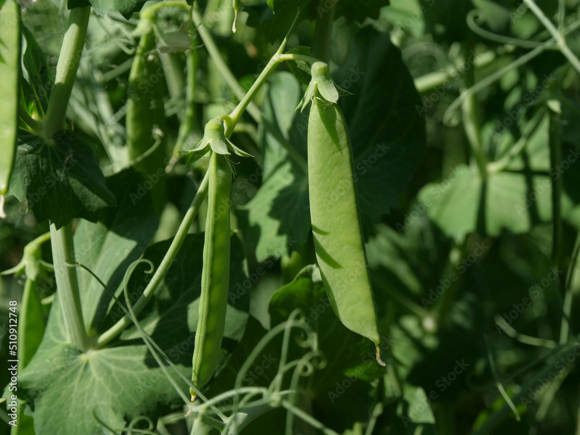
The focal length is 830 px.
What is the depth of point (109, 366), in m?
0.261
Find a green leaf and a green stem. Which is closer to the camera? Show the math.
Green leaf: pixel (381, 123), depth ≈ 29.6 cm
Green stem: pixel (161, 267), depth ≈ 23.3 cm
Comparison: 23.3 < 29.6
Closer to the camera: green stem
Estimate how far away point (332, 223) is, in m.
0.214
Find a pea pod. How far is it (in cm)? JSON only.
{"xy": [337, 211], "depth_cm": 21.4}
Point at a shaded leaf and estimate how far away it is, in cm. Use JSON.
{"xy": [60, 179], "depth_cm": 24.4}
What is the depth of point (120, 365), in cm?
26.1
